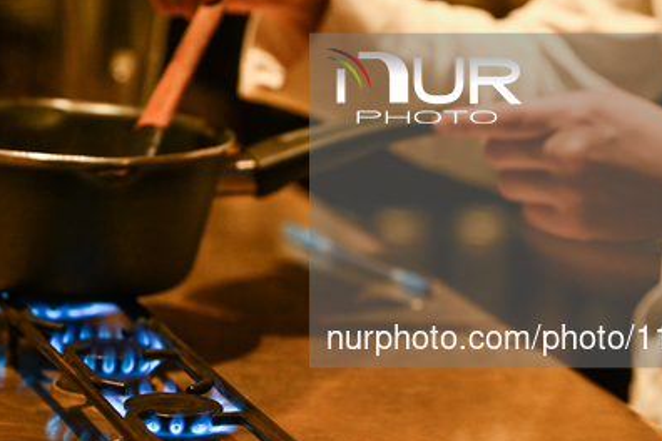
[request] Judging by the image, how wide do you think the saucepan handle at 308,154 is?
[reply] 2.8 cm
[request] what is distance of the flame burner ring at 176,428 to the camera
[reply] 73.8 cm
